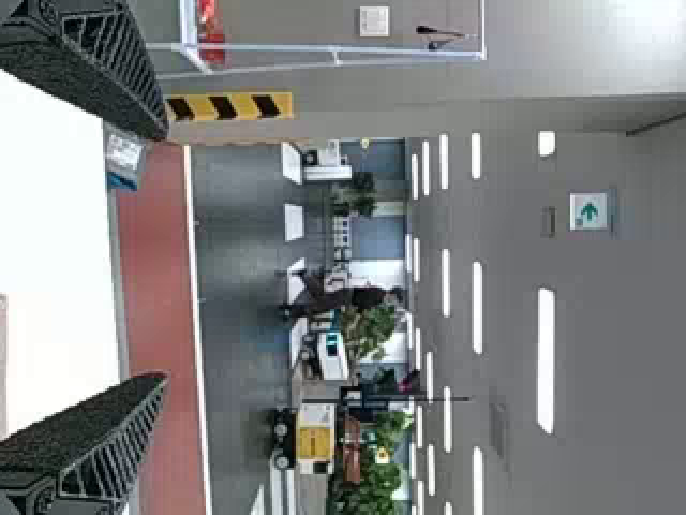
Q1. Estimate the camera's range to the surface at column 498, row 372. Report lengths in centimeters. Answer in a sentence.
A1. The camera sees the surface at column 498, row 372 at a depth of 560 centimeters.

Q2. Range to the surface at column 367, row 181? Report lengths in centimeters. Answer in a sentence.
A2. The distance between the lens and the surface at column 367, row 181 is 1247 centimeters.

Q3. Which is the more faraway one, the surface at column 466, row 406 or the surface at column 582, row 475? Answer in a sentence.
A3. In this photo, of the surface at column 466, row 406 and the surface at column 582, row 475, the more distant one is the surface at column 466, row 406.

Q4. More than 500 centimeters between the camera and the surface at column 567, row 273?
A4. Nope

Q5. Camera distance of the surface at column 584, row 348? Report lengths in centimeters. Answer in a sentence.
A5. The distance from the camera to the surface at column 584, row 348 is 338 centimeters.

